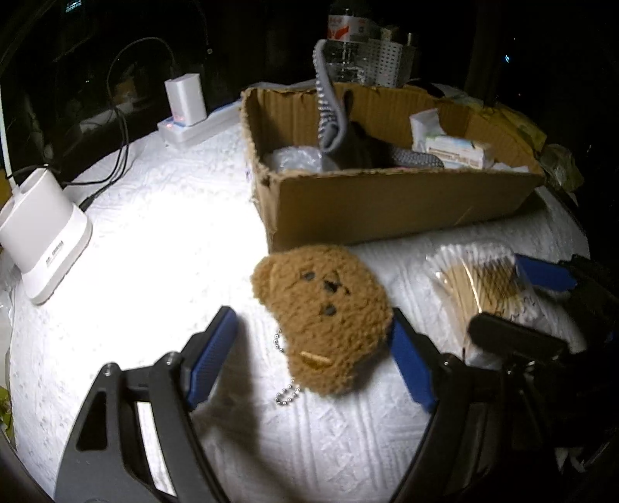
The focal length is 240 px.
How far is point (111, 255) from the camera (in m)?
0.14
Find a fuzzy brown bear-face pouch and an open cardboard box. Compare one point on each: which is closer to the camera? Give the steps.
Fuzzy brown bear-face pouch: at (325, 317), depth ≈ 9.3 cm
Open cardboard box: at (387, 201), depth ≈ 11.3 cm
Compare the depths: 9.3 < 11.3
Closer: fuzzy brown bear-face pouch
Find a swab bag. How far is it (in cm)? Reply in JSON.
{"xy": [476, 279], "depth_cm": 10.4}
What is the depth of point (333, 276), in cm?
10.3
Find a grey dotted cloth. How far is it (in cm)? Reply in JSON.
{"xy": [329, 112], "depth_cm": 8.6}
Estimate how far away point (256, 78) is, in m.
0.35
